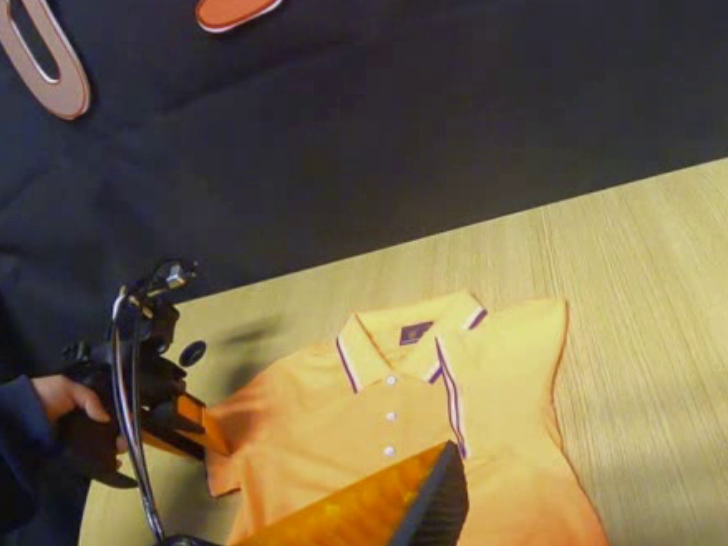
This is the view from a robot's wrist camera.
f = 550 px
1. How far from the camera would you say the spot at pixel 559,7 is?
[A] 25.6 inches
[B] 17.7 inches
B
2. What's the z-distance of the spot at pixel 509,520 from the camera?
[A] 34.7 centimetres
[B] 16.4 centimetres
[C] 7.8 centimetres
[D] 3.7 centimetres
A
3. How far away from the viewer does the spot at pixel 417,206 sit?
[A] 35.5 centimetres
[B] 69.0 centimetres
B
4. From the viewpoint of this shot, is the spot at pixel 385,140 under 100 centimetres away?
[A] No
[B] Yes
B
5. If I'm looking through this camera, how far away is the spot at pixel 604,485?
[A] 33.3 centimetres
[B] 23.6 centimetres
A
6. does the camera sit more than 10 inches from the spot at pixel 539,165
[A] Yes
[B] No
A
